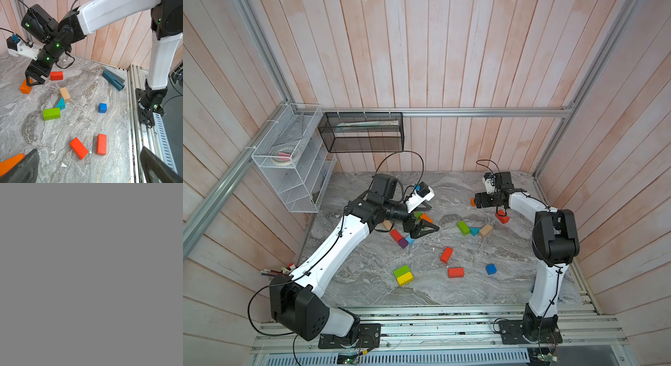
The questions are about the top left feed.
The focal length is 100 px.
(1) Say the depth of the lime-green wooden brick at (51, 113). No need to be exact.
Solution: about 37 centimetres
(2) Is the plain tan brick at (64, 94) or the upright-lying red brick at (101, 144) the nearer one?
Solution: the upright-lying red brick
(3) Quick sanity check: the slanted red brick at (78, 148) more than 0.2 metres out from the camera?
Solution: yes
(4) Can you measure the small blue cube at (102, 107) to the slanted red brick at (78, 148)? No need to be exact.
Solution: about 17 centimetres
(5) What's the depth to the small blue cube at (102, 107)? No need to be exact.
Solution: about 43 centimetres
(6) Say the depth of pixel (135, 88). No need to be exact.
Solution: about 58 centimetres
